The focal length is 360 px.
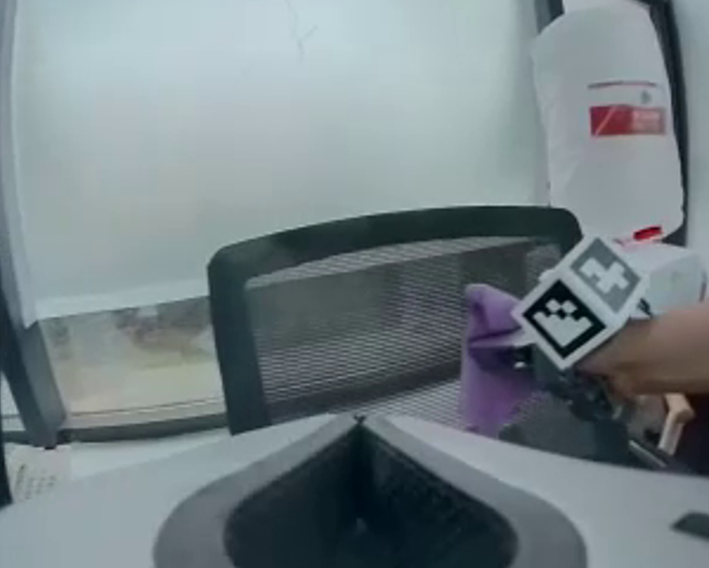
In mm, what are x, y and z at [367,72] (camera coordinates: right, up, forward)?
(39, 596, 895)

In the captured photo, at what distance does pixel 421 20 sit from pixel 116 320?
4.120 feet

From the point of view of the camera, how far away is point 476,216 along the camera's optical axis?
430 millimetres

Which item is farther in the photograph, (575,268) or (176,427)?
(176,427)

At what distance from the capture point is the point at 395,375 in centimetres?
42.8

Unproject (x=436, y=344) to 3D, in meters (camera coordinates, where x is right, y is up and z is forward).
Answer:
(0.100, -0.075, 0.437)

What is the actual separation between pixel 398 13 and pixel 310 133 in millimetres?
466

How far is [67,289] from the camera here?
83.2 centimetres

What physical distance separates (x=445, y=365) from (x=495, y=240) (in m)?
0.170

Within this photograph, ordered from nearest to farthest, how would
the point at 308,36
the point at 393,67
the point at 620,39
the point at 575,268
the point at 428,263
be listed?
the point at 575,268 < the point at 428,263 < the point at 620,39 < the point at 308,36 < the point at 393,67

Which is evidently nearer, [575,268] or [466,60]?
[575,268]

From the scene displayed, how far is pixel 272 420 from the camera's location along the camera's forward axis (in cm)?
37.4

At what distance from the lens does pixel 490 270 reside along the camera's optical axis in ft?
1.433

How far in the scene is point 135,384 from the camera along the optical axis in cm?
94.0

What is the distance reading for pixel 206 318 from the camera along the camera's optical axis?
0.954m

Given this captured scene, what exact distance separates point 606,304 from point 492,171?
977 mm

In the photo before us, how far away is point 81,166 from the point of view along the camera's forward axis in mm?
762

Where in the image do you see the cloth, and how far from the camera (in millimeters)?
(490,360), 390 millimeters
